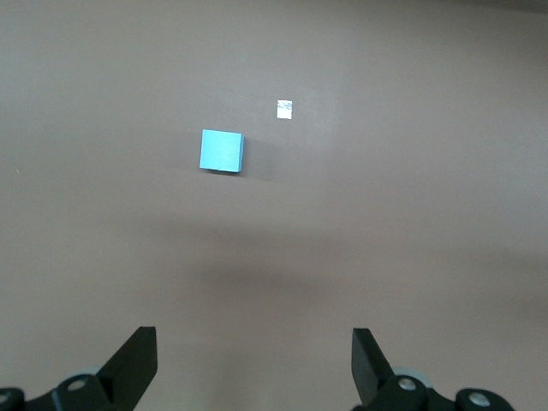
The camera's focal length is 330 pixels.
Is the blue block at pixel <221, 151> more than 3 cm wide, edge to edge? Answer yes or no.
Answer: Yes.
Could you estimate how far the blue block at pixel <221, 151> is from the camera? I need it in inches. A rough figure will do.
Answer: The blue block at pixel <221, 151> sits about 21 in away.
